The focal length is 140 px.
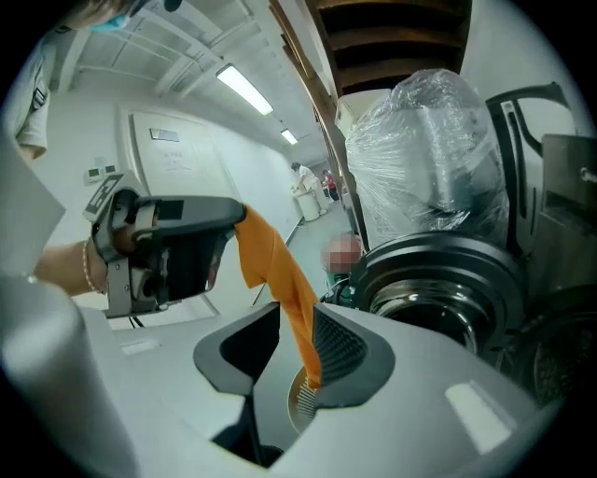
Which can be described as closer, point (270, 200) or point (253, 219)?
point (253, 219)

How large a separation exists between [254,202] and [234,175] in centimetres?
46.2

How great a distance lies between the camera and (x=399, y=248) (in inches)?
9.47

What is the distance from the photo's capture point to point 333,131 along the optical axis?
40.23 inches

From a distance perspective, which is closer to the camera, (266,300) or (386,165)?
(386,165)

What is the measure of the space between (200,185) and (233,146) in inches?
42.61

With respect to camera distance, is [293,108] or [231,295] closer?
[231,295]

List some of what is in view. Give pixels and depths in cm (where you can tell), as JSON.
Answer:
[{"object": "orange cloth", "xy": [281, 281], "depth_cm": 13.2}, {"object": "basket", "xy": [300, 400]}]

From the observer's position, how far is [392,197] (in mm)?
440

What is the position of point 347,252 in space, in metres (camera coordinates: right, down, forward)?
(0.307, 0.100, 0.831)

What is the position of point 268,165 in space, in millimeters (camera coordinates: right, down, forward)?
(-619, -1498, 2777)

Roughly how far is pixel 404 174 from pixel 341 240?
62.4 centimetres

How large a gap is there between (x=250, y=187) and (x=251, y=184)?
6.8cm

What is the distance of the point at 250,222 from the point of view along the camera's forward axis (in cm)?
13.5

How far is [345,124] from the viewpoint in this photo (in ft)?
2.093

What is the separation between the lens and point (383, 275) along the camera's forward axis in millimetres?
280

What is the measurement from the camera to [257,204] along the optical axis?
200.3 cm

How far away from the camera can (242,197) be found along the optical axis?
1.707 metres
